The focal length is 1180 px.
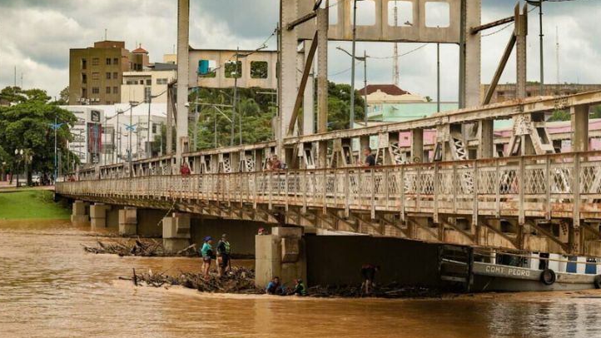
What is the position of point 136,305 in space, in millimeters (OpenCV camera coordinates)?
(-4836, 4004, 34682)

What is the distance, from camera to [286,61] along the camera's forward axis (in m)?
48.0

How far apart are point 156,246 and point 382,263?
23860 mm

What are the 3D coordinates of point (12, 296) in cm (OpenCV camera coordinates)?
(-900, 400, 3698)

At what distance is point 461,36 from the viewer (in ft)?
120

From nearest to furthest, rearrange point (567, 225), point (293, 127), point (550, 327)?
point (567, 225) → point (550, 327) → point (293, 127)

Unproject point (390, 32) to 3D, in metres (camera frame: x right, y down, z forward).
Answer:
(3.65, -5.50, 47.56)

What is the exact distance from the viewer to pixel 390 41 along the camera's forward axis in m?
47.5

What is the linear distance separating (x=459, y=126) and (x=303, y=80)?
16.6m

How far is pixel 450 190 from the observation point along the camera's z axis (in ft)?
81.2

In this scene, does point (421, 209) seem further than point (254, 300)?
No

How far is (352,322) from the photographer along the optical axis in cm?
3089

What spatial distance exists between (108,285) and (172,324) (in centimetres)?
1110

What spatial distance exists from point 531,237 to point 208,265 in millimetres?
20035

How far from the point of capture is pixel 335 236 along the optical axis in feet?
126

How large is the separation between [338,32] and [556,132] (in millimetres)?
11795

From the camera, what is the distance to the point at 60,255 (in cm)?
5715

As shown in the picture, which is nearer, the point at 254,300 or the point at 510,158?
the point at 510,158

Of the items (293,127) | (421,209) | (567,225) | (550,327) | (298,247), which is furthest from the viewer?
(293,127)

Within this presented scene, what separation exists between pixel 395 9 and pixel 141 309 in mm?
20213

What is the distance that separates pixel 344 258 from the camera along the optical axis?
38516 mm

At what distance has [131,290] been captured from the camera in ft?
128

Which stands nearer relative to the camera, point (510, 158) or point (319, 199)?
point (510, 158)
